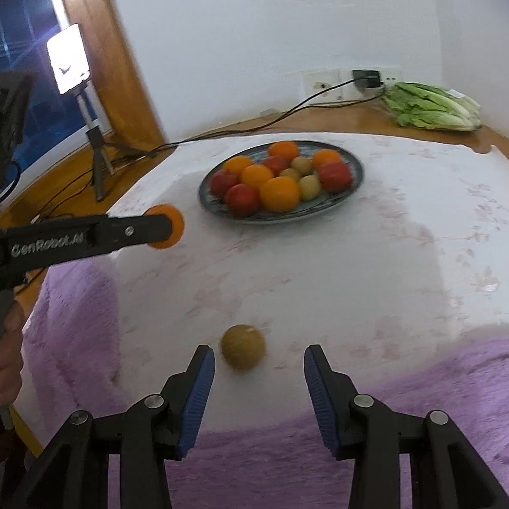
Determine the physical width of the brownish round fruit at (243, 346). Reply in plain English. About 0.026 m, judging by the image.
Who's closer to the camera, the orange at (178, 227) or the brownish round fruit at (243, 346)? Reply in plain English. The nearer one is the brownish round fruit.
From the brownish round fruit at (243, 346), how far is the orange at (178, 227)? Reply in plain English. Straight line: 0.100 m.
